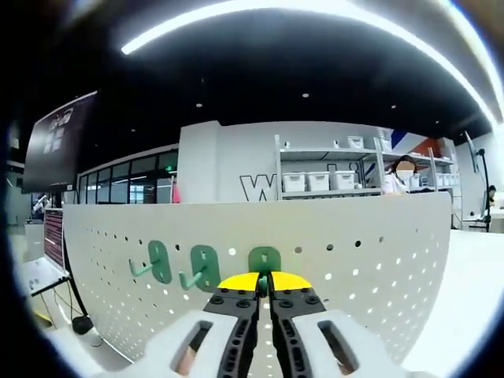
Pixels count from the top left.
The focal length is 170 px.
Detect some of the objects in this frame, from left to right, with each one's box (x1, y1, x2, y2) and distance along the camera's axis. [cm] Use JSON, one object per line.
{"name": "metal shelving unit", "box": [275, 135, 454, 200], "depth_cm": 217.5}
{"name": "white storage bin", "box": [283, 172, 306, 192], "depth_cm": 200.4}
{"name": "white storage bin", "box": [307, 172, 329, 191], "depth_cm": 200.9}
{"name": "white storage bin", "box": [330, 171, 355, 190], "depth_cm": 200.3}
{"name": "white storage bin", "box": [347, 136, 364, 149], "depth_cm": 216.4}
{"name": "white storage bin", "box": [380, 139, 392, 153], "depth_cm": 205.6}

